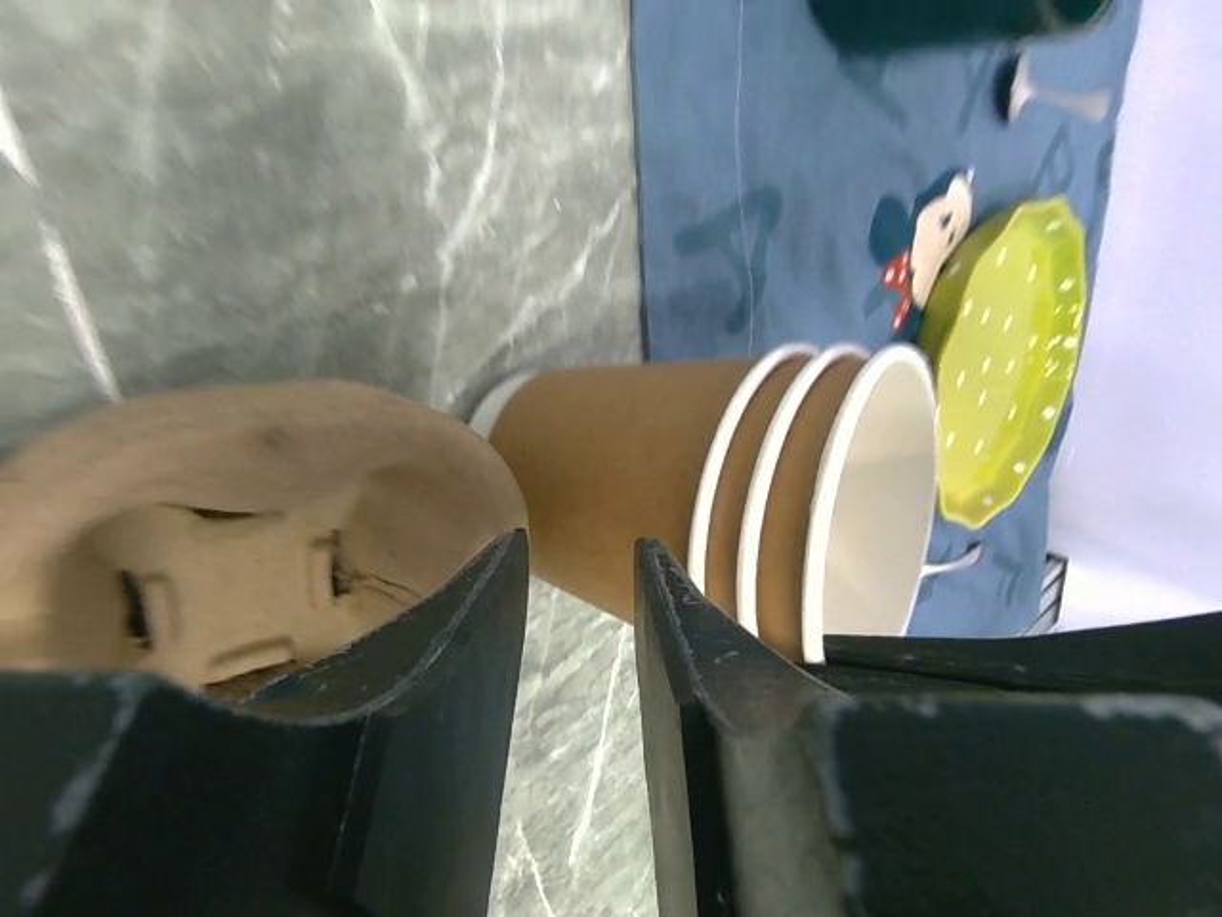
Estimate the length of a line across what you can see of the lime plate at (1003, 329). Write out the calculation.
Physical size ≈ 18.7 cm
Edges: (963, 523), (1027, 203)
Size in the image = √((1027 − 963)² + (523 − 203)²) = 326 px
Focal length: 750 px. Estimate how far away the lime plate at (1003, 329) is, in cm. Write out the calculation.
Distance from the camera = focal length × physical size ÷ size in the image = 750 × 18.7 ÷ 326 = 43.0 cm
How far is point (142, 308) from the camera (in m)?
0.172
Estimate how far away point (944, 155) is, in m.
0.361
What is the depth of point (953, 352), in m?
0.411
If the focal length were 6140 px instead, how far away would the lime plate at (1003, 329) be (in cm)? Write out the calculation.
Distance from the camera = focal length × physical size ÷ size in the image = 6140 × 18.7 ÷ 326 = 352.2 cm
